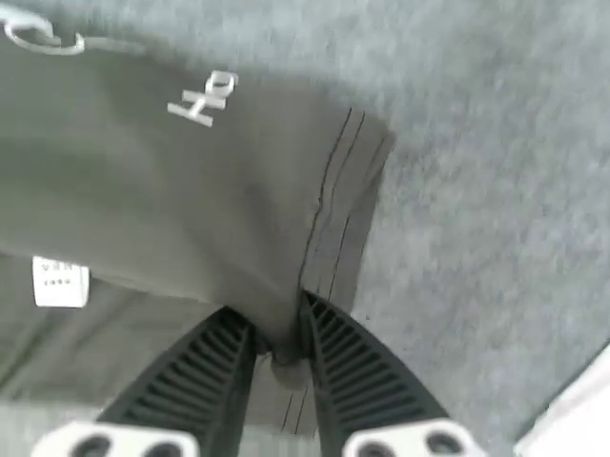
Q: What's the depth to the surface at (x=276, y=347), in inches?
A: approx. 5.0 inches
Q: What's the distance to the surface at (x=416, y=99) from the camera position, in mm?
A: approx. 212 millimeters
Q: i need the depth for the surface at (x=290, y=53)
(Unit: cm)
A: approx. 20.5 centimeters
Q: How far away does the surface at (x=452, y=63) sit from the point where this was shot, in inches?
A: approx. 8.3 inches
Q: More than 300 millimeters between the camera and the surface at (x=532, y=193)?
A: no
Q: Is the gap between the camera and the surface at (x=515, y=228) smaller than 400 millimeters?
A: yes
